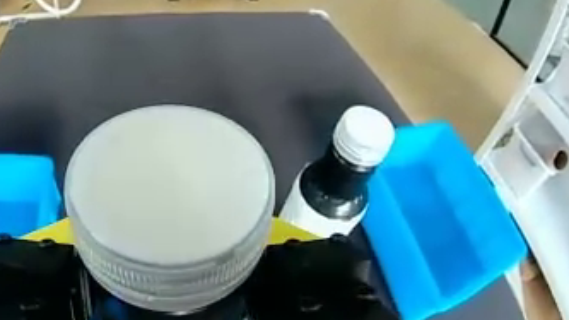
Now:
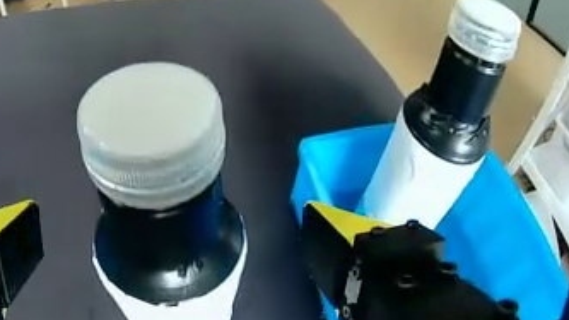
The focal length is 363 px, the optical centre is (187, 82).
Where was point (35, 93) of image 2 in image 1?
[121, 99]
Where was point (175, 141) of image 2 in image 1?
[387, 145]
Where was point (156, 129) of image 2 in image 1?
[380, 141]
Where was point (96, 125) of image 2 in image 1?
[360, 140]
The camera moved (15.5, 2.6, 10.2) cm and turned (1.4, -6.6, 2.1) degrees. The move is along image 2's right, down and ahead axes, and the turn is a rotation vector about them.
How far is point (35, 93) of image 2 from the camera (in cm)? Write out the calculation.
In image 1: (121, 99)
Lens distortion: too large to triangulate
Depth ≈ 42.4 cm
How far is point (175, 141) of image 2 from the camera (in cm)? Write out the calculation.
In image 1: (387, 145)
Lens distortion: too large to triangulate
Depth ≈ 8.6 cm
